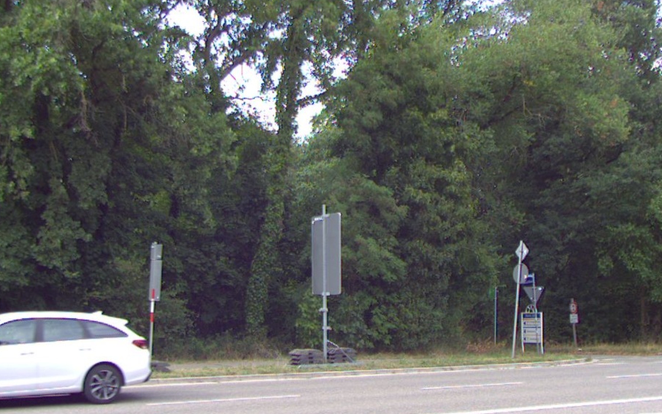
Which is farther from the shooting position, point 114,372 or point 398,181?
point 398,181

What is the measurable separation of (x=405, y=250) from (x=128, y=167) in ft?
33.3

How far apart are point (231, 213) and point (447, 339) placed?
9.77 m

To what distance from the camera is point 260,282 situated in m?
26.0

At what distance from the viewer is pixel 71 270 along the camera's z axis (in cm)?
1904

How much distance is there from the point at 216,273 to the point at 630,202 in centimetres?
2097

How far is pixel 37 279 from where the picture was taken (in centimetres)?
1967

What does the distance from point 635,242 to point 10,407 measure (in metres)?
34.6

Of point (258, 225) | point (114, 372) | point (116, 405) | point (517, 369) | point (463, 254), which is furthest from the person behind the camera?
point (463, 254)

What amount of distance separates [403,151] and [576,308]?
62.7ft

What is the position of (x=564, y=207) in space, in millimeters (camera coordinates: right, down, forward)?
(13990, 199, 45726)

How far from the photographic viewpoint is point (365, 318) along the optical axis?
91.1 feet

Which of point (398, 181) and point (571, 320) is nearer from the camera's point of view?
point (398, 181)

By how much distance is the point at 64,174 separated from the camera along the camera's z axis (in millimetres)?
19708

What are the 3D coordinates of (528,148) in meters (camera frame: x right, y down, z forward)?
(10.33, -2.83, 40.15)

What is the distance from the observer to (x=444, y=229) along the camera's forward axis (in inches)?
1035

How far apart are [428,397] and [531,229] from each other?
28.8 m

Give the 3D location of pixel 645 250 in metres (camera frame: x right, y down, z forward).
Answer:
(15.03, 2.10, 36.49)

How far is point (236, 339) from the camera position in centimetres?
2439

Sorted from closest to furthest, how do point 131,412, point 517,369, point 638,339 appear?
point 131,412, point 517,369, point 638,339

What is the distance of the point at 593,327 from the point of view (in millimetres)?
40720

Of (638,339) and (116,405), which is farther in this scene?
(638,339)

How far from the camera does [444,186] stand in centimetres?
2637
